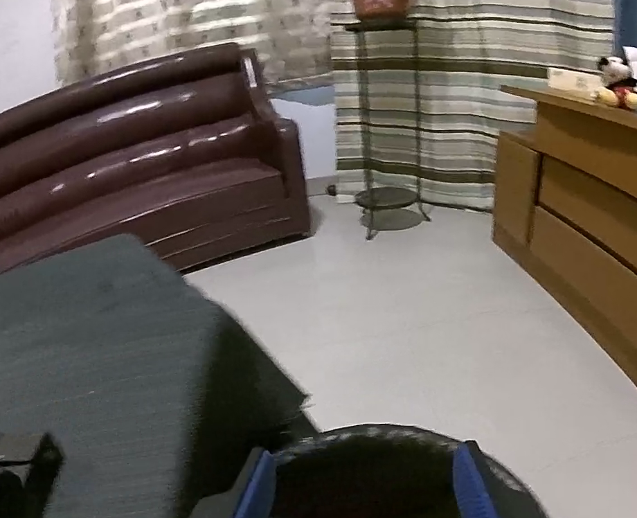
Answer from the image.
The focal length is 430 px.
> For this image, is pixel [425, 465] less than 0.2 metres away from the camera? Format: JSON
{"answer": false}
> Give an estimate of the distance between pixel [521, 173] and pixel [425, 465]. In metres, please. Format: JSON
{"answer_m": 1.27}
> Range to pixel [521, 173]? In metres, please. Format: JSON
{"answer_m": 1.31}
> Pixel [490, 327]: less than 2.8 metres from camera? Format: JSON
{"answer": true}
> I'd like the distance from the camera to pixel [229, 57]. In metres, please. Format: JSON
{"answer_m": 1.98}
> What's the depth to pixel [329, 140]? In metres, please. Format: JSON
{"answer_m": 2.27}
